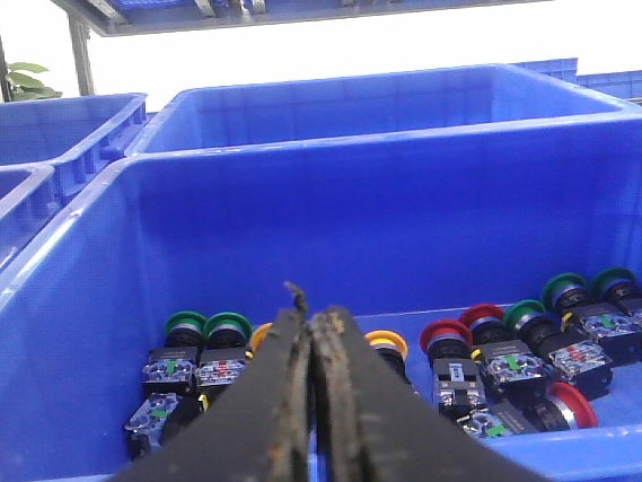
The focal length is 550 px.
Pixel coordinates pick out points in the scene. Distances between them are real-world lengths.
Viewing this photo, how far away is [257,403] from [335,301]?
398 millimetres

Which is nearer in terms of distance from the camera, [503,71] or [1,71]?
[503,71]

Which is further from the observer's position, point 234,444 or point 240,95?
point 240,95

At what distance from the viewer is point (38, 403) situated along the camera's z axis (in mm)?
250

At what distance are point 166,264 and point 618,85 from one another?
6.121 ft

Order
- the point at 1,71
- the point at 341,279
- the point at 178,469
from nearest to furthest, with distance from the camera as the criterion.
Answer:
the point at 178,469
the point at 341,279
the point at 1,71

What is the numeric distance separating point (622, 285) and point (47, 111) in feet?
2.19

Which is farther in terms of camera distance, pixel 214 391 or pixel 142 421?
pixel 214 391

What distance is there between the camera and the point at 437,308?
19.08 inches

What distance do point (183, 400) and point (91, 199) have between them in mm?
140

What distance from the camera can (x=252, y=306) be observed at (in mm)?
469

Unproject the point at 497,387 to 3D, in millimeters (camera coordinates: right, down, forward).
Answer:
(115, 96, 372)

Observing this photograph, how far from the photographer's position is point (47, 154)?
2.337 ft

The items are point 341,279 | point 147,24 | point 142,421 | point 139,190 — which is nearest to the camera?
point 142,421

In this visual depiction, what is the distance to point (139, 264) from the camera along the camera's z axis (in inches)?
16.20

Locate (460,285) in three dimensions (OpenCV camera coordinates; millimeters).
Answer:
(119, 37, 476)

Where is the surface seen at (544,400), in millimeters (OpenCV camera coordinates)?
(137, 98, 350)

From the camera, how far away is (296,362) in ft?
0.32

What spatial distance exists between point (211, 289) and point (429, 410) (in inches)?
15.58

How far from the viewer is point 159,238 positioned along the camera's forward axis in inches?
17.00

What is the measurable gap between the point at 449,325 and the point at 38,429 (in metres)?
0.27

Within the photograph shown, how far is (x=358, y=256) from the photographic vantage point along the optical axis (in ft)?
1.50

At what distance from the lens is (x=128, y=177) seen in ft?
1.31
